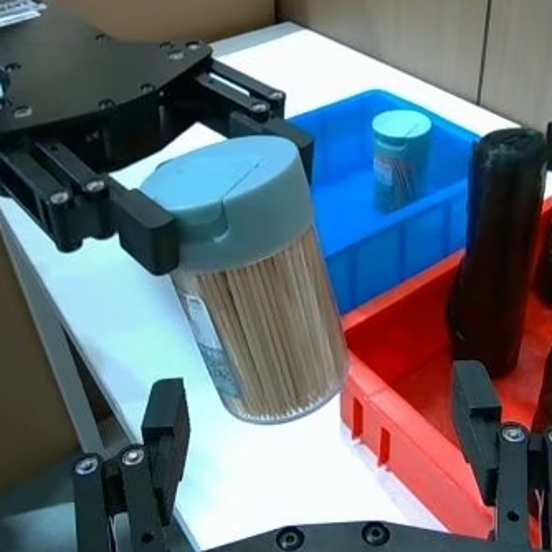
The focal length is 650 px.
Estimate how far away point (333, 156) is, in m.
0.617
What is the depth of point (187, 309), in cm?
19.7
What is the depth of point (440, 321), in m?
0.424
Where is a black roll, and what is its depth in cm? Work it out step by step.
Position in the image: (508, 169)
Endpoints: (467, 247), (531, 256)
Size in the image = √((531 − 467)² + (256 − 247)²) = 65 px
True size ≈ 3.6 cm
Distance from the camera = focal length × true size ÷ size in the image = 650 × 3.6 ÷ 65 = 36.0 cm
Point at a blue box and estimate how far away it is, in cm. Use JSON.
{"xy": [375, 250], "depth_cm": 45.7}
